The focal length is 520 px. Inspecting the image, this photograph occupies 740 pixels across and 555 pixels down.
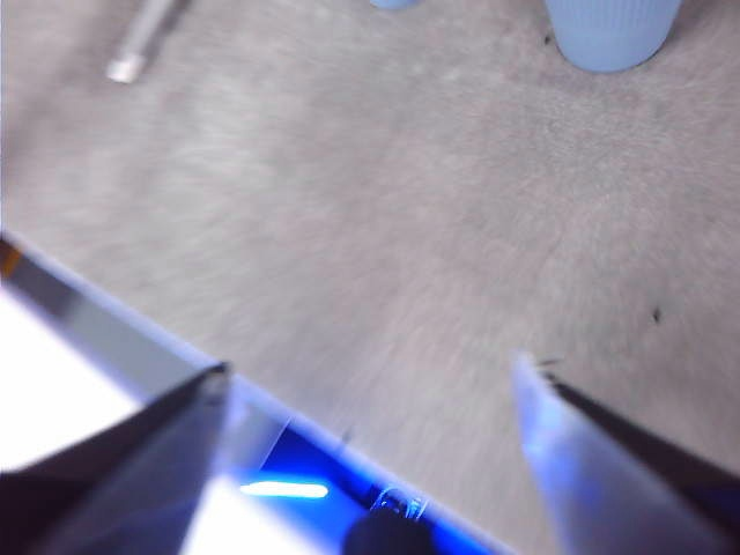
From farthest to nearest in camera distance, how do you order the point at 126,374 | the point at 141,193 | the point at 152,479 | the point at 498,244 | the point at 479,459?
the point at 141,193 > the point at 126,374 > the point at 498,244 > the point at 479,459 > the point at 152,479

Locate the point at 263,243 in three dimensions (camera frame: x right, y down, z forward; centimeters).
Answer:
(-7.2, -2.0, 32.4)

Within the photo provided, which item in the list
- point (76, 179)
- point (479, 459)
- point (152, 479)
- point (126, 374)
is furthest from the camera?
point (76, 179)

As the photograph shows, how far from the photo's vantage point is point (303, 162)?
329mm

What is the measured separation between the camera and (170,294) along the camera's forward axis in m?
0.339

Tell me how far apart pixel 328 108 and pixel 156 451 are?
0.280 meters

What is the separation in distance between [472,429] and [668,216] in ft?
0.449

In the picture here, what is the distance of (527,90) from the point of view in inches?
11.33

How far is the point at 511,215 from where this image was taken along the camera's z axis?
27.3 cm

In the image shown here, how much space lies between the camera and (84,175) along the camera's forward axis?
1.304ft

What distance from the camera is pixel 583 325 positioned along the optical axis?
0.247m

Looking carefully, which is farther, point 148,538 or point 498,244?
point 498,244

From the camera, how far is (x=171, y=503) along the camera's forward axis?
0.316ft

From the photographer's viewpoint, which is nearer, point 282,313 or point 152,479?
point 152,479

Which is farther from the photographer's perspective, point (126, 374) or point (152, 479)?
point (126, 374)

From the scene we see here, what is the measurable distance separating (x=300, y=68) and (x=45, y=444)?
30.1cm

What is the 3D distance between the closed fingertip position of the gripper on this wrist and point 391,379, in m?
0.142

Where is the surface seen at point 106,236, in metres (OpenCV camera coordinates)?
(-0.194, -0.028, 0.373)

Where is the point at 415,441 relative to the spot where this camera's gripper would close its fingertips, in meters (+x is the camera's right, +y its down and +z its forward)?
(0.018, 0.057, 0.126)

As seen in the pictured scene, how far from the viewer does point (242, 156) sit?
1.143 feet

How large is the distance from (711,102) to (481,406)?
184 mm

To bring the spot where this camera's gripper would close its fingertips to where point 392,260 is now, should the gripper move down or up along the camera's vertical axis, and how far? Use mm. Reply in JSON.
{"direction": "up", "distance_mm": 34}

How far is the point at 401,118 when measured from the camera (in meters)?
0.312

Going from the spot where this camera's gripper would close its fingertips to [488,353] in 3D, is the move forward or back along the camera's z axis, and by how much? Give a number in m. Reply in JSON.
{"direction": "forward", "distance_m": 0.125}

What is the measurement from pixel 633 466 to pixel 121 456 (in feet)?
0.268

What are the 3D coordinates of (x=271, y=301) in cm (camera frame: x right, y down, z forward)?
(-6.5, 1.5, 31.1)

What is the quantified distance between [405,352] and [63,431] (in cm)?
23.9
